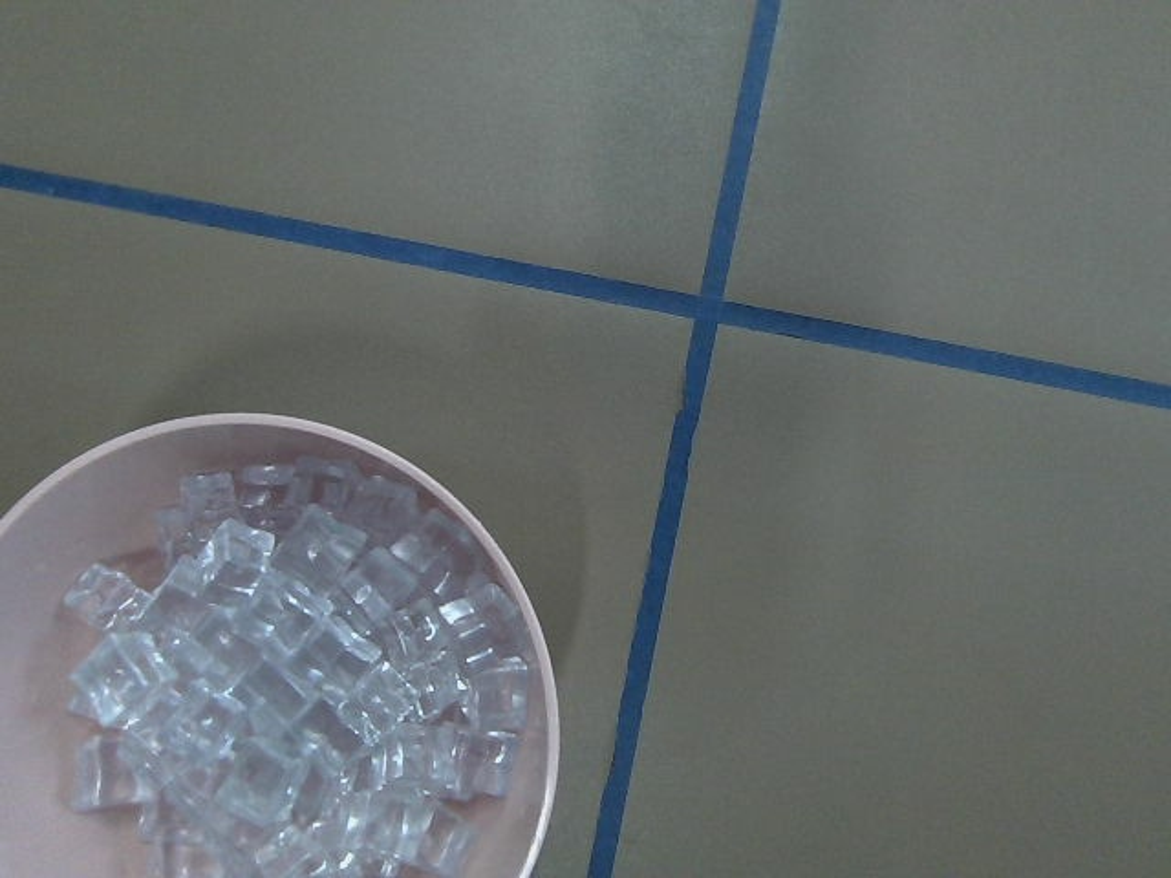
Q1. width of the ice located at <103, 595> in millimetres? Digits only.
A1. 26

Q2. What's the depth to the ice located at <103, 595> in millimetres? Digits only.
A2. 311

